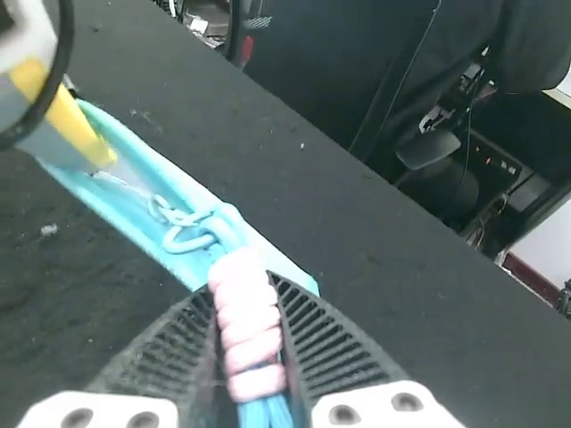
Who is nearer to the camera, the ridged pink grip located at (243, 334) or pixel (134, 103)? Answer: The ridged pink grip located at (243, 334).
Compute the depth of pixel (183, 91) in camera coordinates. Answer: Around 449 millimetres.
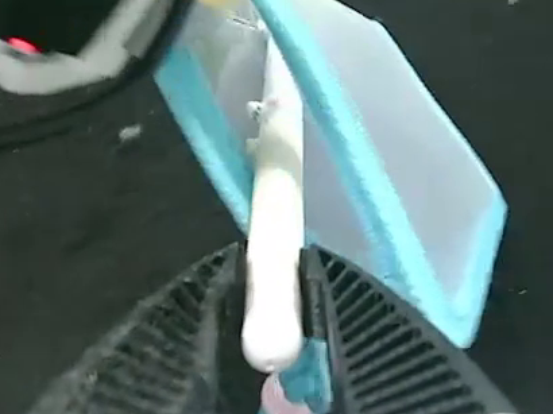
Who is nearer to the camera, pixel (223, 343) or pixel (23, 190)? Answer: Pixel (223, 343).
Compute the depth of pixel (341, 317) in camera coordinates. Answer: Around 107 millimetres.
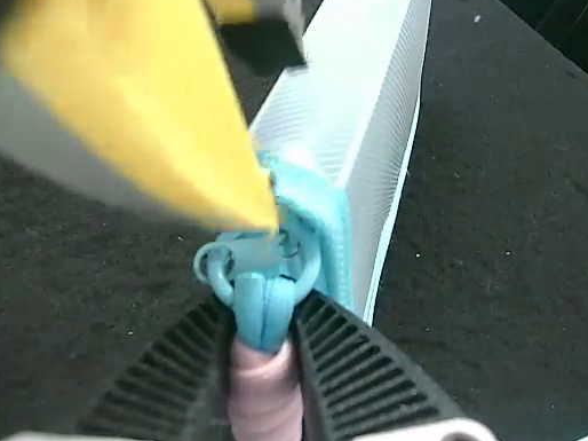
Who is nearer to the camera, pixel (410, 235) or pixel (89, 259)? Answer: Pixel (89, 259).
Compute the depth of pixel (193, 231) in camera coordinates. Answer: Around 221 millimetres.
